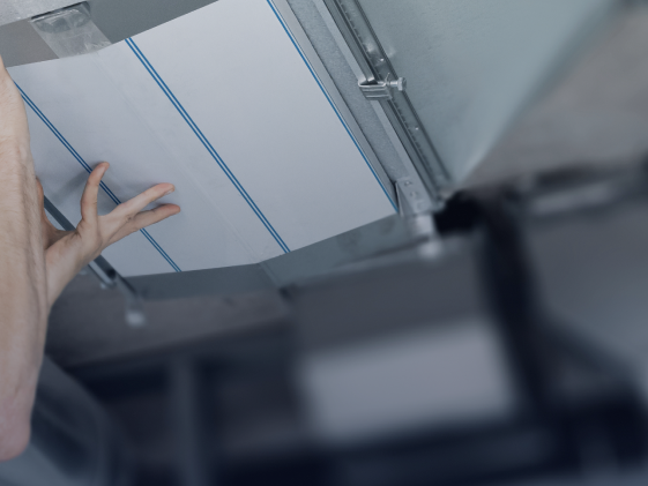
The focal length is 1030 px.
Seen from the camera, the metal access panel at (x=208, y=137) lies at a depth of 113 centimeters.
